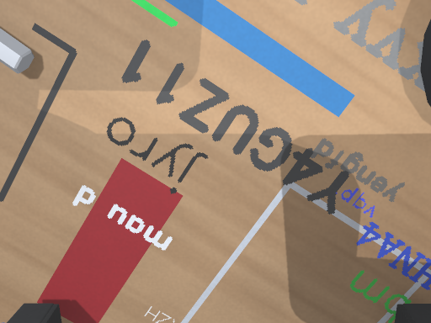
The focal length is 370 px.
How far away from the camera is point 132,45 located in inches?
2.94

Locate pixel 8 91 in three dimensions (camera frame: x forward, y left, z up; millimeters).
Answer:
(79, 44, 15)

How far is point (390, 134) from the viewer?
0.077 metres

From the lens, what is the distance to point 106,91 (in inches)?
3.06

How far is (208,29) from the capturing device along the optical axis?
7.3cm

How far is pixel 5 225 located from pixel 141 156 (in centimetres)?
3.8

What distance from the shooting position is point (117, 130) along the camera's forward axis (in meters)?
0.080

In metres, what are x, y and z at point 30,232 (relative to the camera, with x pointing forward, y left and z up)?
(0.088, 0.044, -0.017)

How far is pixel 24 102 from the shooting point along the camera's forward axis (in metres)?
0.079

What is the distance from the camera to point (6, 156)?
0.083 meters

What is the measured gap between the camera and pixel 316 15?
71 millimetres

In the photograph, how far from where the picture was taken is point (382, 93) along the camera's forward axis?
74 mm

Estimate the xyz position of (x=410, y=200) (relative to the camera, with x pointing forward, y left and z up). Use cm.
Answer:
(8.0, -4.2, -0.8)

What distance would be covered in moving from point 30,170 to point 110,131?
0.021 m
